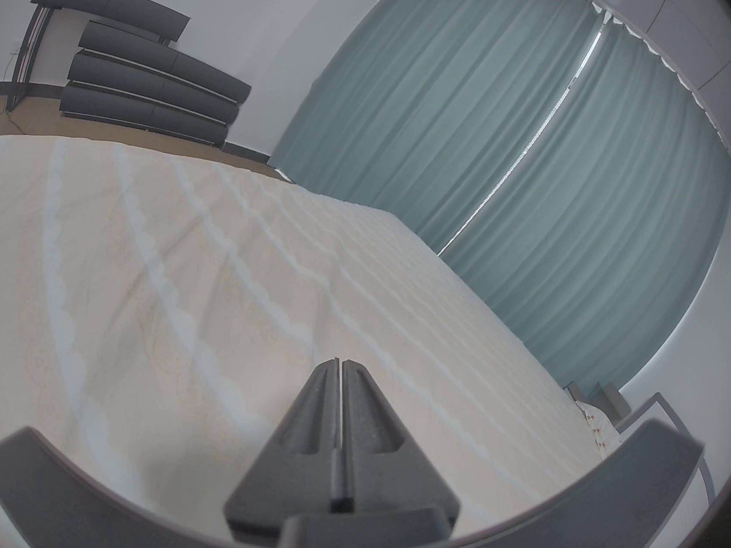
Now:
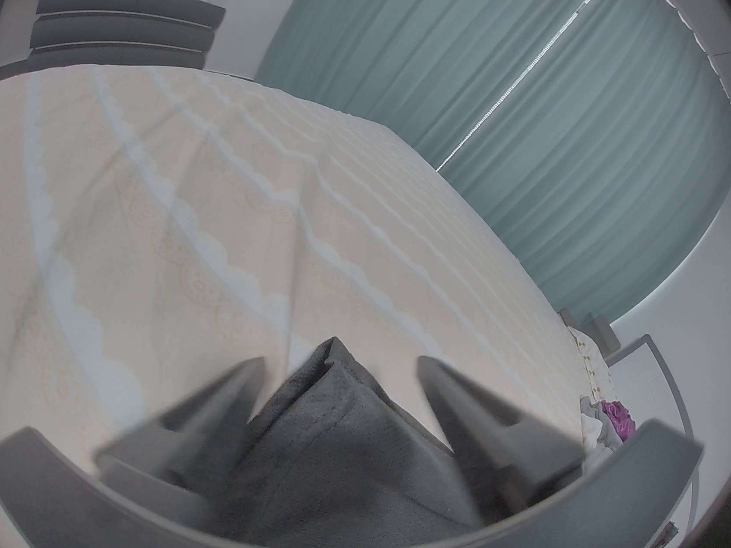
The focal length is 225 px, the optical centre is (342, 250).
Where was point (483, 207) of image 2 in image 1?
[486, 289]
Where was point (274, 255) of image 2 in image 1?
[287, 400]
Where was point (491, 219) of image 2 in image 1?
[494, 300]
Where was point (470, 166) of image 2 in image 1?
[472, 250]
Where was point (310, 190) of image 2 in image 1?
[321, 317]
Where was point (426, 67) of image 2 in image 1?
[429, 155]
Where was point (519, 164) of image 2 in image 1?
[519, 244]
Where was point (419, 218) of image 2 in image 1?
[423, 325]
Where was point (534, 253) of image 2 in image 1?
[538, 330]
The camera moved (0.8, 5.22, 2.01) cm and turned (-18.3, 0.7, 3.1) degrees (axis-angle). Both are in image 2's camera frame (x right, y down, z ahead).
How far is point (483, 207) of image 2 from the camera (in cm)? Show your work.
Same point in image 1: (486, 289)
Lens distortion: too large to triangulate
Depth ~ 118.0 cm
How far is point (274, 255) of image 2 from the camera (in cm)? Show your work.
Same point in image 1: (287, 400)
Lens distortion: too large to triangulate
Depth ~ 13.5 cm
